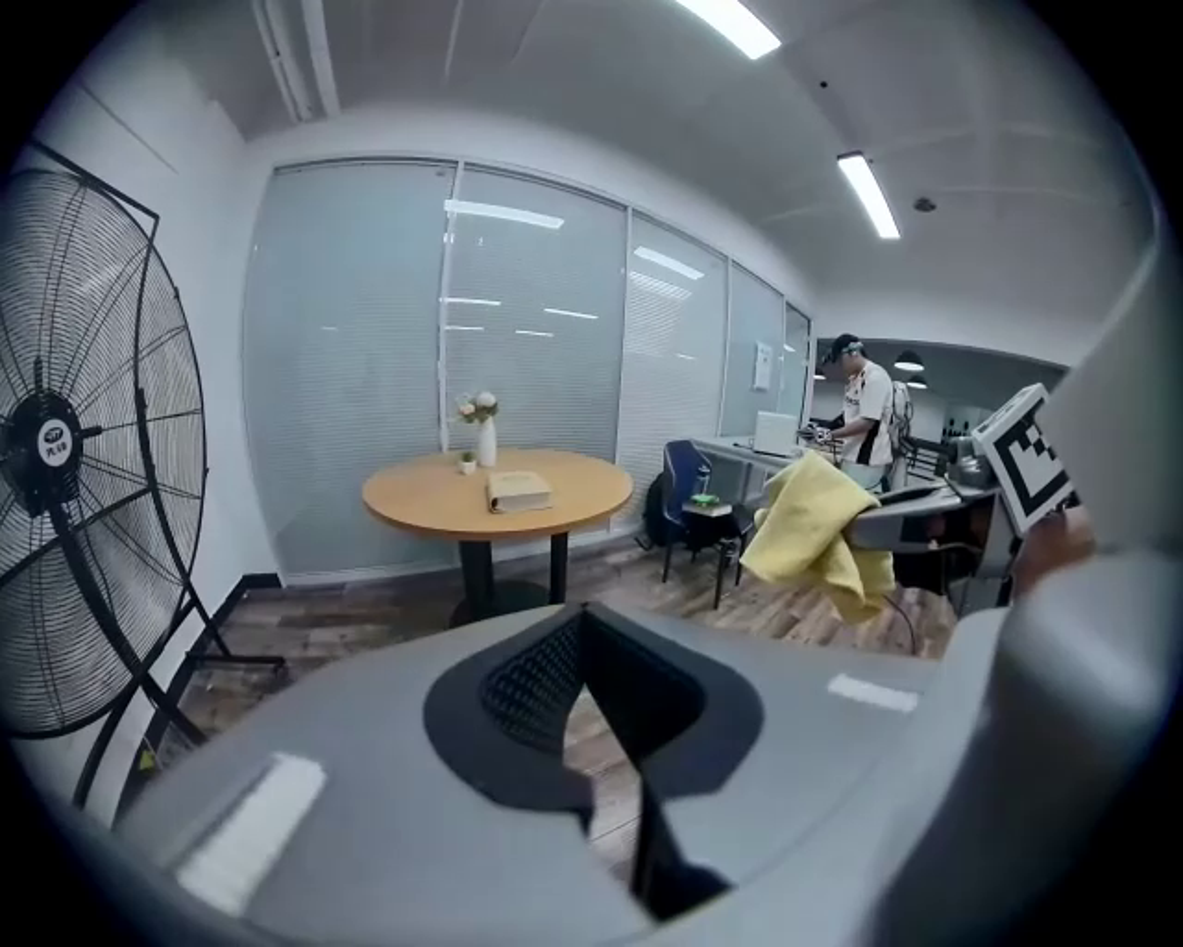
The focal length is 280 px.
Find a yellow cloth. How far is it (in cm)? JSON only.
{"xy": [799, 537], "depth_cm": 17.6}
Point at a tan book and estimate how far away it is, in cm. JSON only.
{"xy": [514, 491], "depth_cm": 70.6}
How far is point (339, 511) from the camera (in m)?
1.171
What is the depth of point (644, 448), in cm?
199.9
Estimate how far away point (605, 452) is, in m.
1.853
